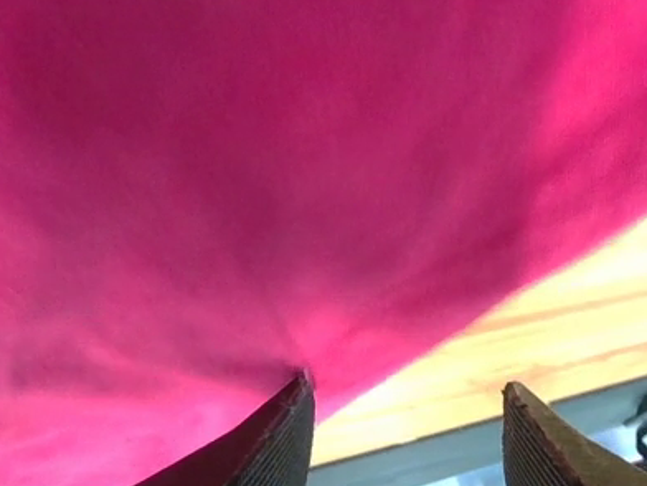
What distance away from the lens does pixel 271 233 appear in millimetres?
93

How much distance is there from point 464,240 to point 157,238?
4.9cm

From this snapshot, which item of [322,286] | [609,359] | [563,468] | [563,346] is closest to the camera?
[563,468]

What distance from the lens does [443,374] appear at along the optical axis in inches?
7.41

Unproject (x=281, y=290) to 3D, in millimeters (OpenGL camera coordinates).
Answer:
(-7, -8, -106)

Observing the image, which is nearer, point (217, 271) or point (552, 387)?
point (217, 271)

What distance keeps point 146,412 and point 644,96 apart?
0.11 metres

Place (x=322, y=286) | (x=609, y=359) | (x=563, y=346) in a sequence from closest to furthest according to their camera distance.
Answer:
(x=322, y=286)
(x=563, y=346)
(x=609, y=359)

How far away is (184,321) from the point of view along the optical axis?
4.26 inches

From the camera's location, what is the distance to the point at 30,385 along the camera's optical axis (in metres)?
0.11

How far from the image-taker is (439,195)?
0.312 feet

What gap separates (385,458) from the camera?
27.9 cm

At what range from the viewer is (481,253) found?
0.370ft

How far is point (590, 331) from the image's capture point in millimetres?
189

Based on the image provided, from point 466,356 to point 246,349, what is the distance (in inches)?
3.14

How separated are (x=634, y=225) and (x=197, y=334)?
88 mm

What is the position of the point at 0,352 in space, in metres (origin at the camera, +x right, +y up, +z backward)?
(-0.049, -0.017, -0.103)

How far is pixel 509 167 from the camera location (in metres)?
0.09

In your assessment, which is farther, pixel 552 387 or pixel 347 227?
pixel 552 387

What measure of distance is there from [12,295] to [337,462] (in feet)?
0.65

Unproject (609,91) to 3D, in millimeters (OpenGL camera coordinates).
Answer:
(40, 21, -87)

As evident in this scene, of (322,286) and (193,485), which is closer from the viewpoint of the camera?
(193,485)

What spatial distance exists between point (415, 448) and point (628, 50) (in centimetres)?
22.9
